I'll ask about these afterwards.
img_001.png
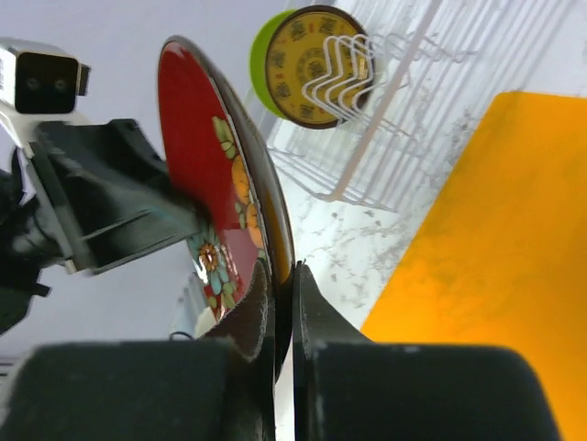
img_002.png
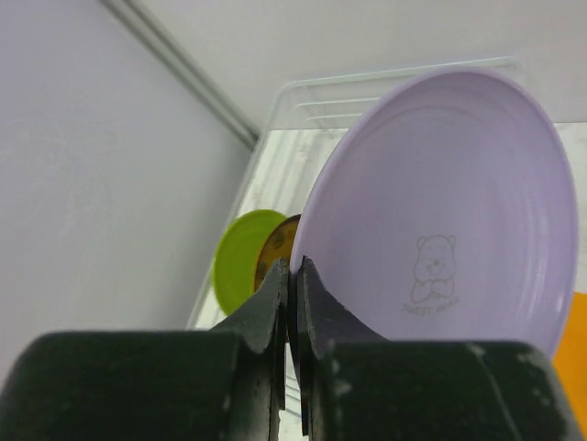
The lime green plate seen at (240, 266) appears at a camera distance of forty-four centimetres.
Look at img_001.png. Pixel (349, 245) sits forty-five centimetres from the camera.
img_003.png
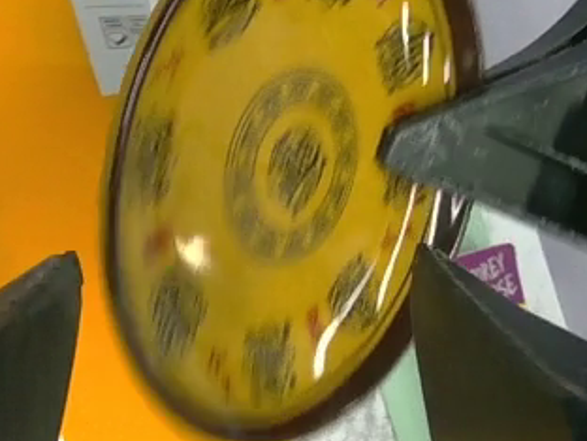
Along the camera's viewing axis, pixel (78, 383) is thirty-six centimetres out.
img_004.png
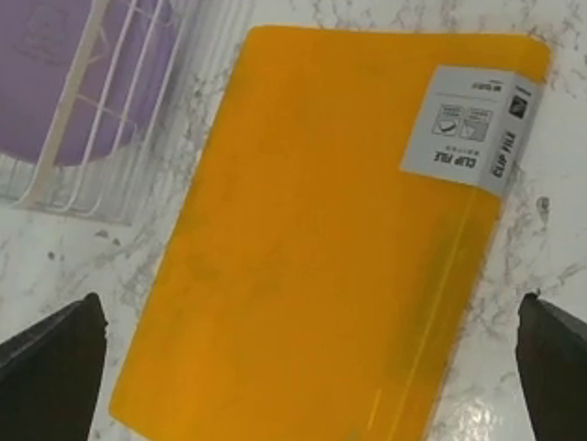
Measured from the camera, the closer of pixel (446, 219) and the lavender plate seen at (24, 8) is pixel (446, 219).
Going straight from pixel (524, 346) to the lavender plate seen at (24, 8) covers forty-eight centimetres.
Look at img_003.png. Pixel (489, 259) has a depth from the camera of sixty-three centimetres.
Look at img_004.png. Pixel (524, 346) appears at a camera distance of fourteen centimetres.
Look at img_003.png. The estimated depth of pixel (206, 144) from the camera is eighteen centimetres.
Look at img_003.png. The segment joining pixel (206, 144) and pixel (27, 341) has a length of eight centimetres.
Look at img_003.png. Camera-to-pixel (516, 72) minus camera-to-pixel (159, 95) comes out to nine centimetres.
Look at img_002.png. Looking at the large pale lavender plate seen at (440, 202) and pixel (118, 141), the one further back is pixel (118, 141).
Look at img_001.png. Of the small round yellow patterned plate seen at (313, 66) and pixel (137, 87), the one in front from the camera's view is the small round yellow patterned plate seen at (313, 66).
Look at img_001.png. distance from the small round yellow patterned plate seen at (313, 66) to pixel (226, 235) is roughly thirty-six centimetres
